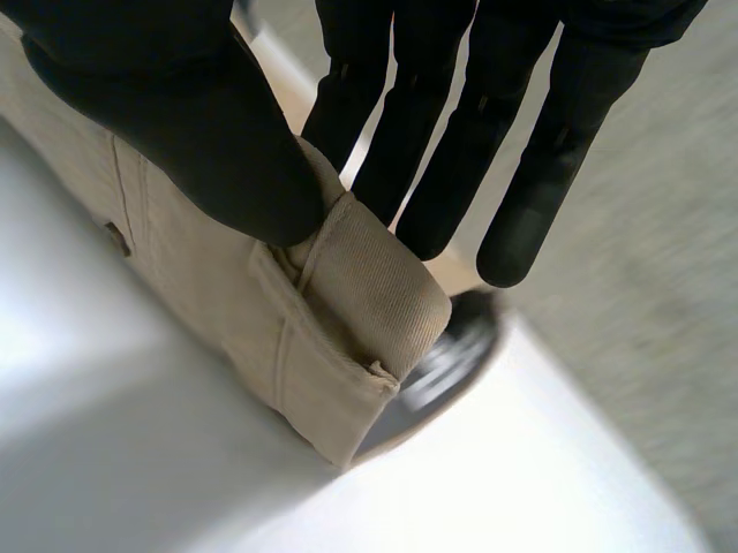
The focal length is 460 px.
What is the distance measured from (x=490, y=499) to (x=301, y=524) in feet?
0.54

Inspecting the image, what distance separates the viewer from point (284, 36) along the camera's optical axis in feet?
2.52

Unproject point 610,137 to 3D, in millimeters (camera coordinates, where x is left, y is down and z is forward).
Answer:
(-310, -171, 570)

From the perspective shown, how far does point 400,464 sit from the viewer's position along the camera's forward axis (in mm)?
275

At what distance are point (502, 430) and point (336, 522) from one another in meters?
0.22

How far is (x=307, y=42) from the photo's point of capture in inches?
29.57

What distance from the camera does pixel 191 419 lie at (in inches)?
7.98

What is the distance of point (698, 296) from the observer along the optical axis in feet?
1.80

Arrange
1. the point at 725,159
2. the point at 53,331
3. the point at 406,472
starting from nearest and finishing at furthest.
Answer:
the point at 53,331 < the point at 406,472 < the point at 725,159

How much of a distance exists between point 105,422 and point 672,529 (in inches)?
24.28

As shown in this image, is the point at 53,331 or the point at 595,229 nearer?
the point at 53,331

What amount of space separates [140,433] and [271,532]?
0.07 m

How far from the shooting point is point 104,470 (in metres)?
0.17

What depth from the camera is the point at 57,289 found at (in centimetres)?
20.3

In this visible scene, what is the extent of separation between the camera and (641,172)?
560 millimetres

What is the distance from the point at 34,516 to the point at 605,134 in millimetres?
645

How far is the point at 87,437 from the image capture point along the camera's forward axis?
17.2cm

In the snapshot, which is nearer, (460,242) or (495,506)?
(495,506)

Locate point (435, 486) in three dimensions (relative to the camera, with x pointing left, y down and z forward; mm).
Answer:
(-44, 134, 282)

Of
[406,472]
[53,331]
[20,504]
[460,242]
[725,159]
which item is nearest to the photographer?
[20,504]

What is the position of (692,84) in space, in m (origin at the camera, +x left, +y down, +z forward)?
(-0.382, -0.220, 0.524)

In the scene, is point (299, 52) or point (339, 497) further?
point (299, 52)

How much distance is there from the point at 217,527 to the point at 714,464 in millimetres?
646
